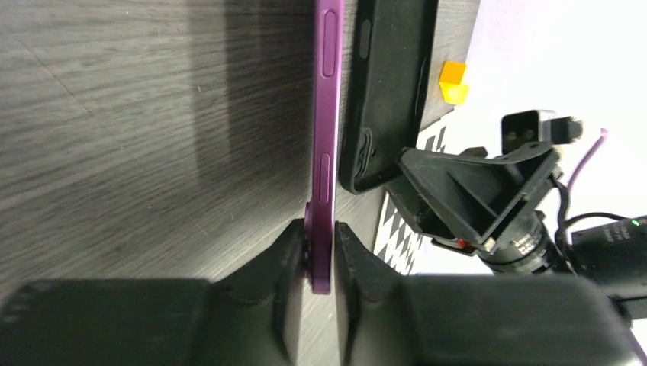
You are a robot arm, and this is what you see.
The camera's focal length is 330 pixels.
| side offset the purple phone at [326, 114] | Right 0.4 cm. |
